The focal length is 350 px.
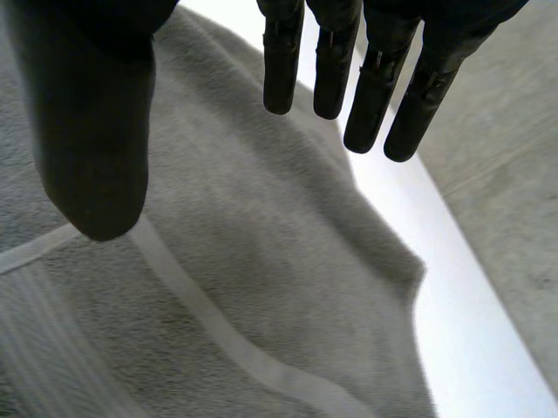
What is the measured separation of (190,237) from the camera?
0.241m

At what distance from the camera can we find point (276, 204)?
1.039 feet

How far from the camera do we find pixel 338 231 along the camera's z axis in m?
0.343

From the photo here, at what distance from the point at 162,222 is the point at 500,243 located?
59.9cm

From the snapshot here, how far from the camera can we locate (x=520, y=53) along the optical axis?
611 millimetres

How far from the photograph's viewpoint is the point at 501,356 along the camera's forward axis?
1.585ft

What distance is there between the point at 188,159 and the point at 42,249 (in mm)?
130

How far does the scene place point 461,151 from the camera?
0.669m

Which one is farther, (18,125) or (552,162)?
(552,162)

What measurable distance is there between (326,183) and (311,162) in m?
0.026

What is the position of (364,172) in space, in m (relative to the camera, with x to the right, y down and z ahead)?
(0.130, -0.049, 0.506)

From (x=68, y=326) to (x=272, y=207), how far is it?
0.184 meters

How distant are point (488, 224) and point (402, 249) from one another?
1.268ft

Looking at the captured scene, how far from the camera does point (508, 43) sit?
0.626 meters

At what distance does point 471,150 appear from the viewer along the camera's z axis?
65.5 centimetres

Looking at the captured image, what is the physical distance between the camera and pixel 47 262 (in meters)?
0.179

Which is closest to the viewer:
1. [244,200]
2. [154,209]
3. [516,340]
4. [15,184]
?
[15,184]

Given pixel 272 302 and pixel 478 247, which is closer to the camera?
pixel 272 302

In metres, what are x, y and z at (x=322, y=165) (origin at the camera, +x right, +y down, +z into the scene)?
(0.046, -0.040, 0.342)

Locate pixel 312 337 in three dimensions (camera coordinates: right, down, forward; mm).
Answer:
(28, 100, 262)

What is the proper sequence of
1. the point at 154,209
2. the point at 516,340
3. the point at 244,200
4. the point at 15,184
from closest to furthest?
the point at 15,184 → the point at 154,209 → the point at 244,200 → the point at 516,340

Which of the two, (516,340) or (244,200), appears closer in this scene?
(244,200)

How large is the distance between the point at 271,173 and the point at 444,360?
0.285 meters
